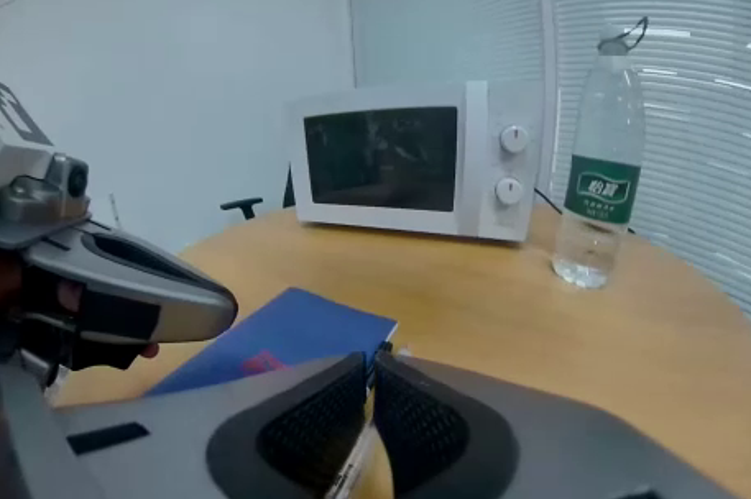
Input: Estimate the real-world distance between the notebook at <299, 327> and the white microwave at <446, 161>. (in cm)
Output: 30.3 cm
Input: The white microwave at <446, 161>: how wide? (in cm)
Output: 22.9 cm
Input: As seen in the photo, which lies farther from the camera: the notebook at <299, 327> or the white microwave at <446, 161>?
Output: The white microwave
